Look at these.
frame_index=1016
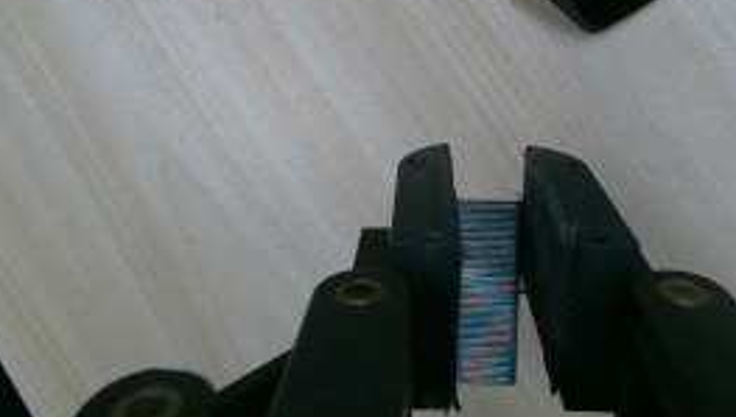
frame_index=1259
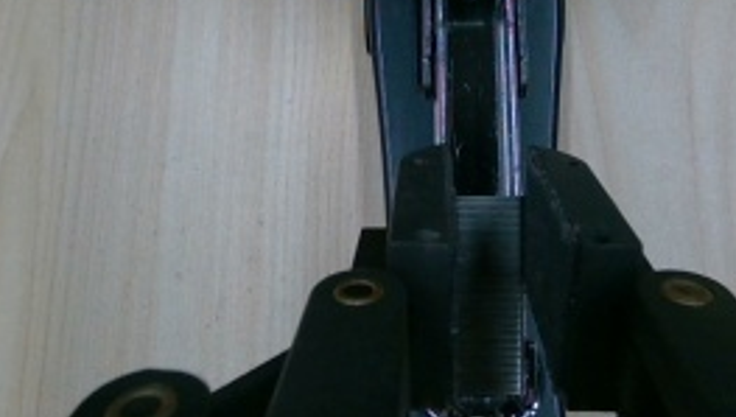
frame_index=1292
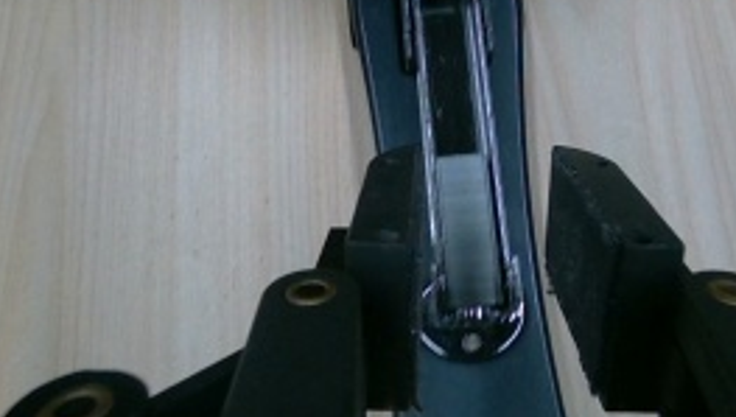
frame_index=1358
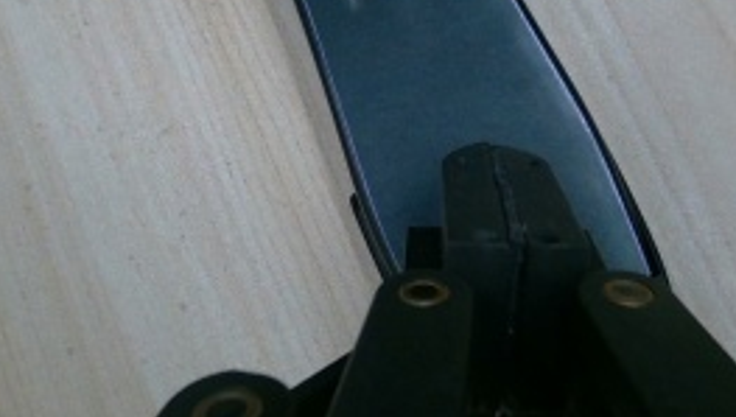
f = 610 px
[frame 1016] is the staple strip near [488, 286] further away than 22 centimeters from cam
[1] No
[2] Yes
1
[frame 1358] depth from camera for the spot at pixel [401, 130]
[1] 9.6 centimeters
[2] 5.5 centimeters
1
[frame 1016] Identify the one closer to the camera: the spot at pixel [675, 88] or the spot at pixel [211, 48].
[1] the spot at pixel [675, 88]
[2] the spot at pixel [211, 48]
1
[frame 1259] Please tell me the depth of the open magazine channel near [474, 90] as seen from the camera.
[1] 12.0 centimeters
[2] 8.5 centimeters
1
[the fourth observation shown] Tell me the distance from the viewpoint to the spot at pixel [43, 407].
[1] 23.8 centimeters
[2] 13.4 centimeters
2
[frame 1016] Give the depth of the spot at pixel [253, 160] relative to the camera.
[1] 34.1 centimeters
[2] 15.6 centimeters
2
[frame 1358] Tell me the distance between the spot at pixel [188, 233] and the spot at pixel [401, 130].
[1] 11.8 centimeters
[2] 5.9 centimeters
2
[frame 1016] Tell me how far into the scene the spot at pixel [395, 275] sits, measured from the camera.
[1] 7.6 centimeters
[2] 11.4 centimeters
1
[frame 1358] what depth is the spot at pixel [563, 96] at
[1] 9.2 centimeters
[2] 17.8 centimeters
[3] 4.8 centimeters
1
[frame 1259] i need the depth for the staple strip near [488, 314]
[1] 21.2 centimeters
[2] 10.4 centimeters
2
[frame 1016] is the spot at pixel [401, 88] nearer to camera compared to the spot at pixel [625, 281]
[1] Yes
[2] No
2
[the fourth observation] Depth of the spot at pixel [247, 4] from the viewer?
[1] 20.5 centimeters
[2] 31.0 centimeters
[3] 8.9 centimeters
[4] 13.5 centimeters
4
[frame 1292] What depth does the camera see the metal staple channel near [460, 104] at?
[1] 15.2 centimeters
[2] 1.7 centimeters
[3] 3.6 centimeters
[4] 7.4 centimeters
1
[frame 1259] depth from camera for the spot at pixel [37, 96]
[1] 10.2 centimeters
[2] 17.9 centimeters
2
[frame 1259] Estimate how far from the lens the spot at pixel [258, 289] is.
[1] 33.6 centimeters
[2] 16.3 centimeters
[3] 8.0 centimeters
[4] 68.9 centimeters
2
